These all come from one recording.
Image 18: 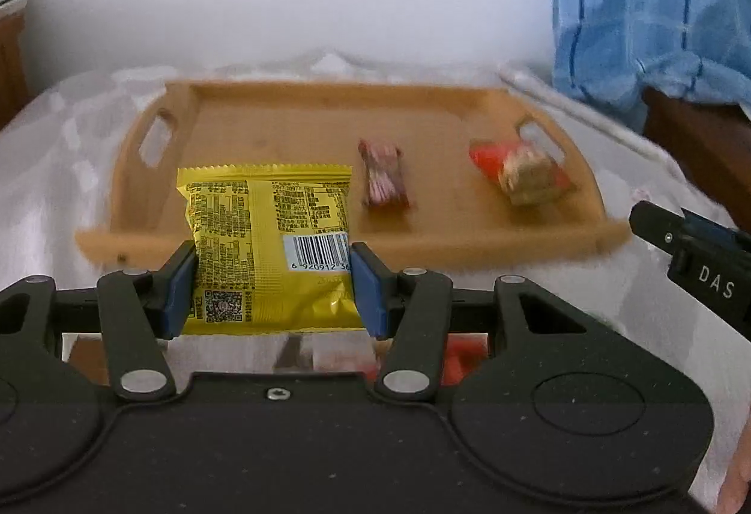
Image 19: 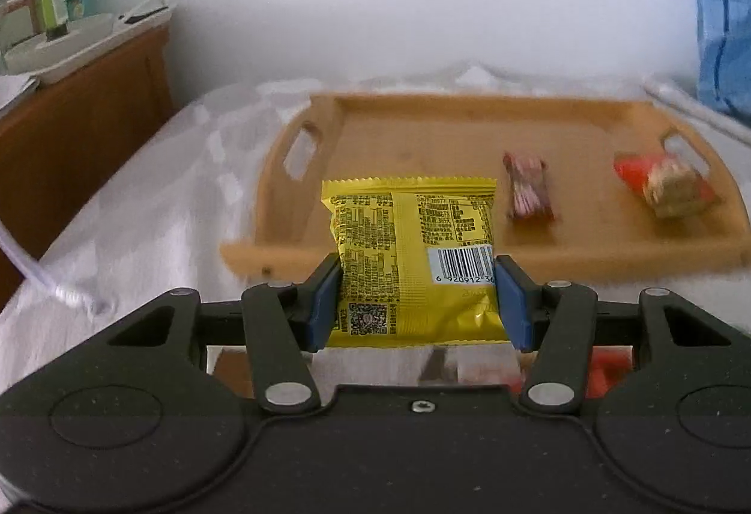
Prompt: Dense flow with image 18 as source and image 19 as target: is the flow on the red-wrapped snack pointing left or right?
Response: right

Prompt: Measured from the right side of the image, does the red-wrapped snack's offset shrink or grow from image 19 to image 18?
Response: grow

